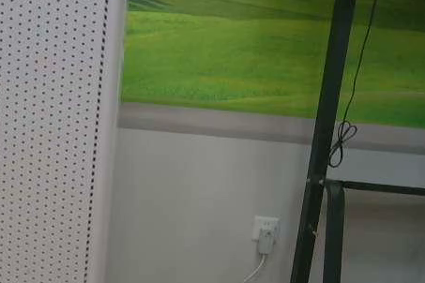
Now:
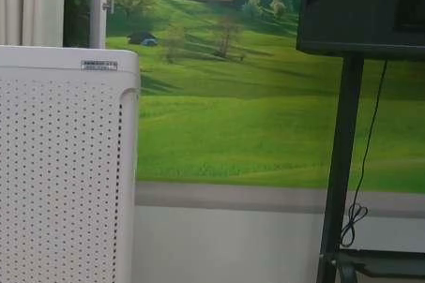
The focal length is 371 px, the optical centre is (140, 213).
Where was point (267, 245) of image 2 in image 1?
[254, 175]
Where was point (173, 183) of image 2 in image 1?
[159, 105]
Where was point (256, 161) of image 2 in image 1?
[245, 86]
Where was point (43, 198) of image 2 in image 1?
[21, 59]
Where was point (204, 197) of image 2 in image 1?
[190, 121]
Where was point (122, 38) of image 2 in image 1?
out of view
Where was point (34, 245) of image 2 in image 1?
[9, 112]
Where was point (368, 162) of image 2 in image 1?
[357, 92]
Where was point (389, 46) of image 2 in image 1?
out of view
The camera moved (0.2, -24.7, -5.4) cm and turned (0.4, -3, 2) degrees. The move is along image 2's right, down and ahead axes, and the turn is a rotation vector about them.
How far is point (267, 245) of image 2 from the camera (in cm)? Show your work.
Same point in image 1: (254, 175)
Lens distortion: small
Corrected for the turn = (254, 175) rotated by (-0.4, 3, -2) degrees = (274, 173)
Shift in y = 173 − 245 = -72 px
Pixels from centre = 173 − 213 = -40 px
Depth = (focal length × move down − pixels from centre × move ahead) / shift = (371 × (-24.7) − (-40) × (-5.4)) / (-72) = (-9163.7 − 216) / (-72) = -9379.7 / (-72) = 130.3 cm
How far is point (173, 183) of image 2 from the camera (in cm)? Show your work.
Same point in image 1: (159, 105)
Lens distortion: small
Corrected for the turn = (159, 105) rotated by (-0.4, 3, -2) degrees = (175, 106)
Shift in y = 106 − 183 = -77 px
Pixels from centre = 106 − 213 = -107 px
Depth = (focal length × move down − pixels from centre × move ahead) / shift = (371 × (-24.7) − (-107) × (-5.4)) / (-77) = (-9163.7 − 577.8) / (-77) = -9741.5 / (-77) = 126.5 cm
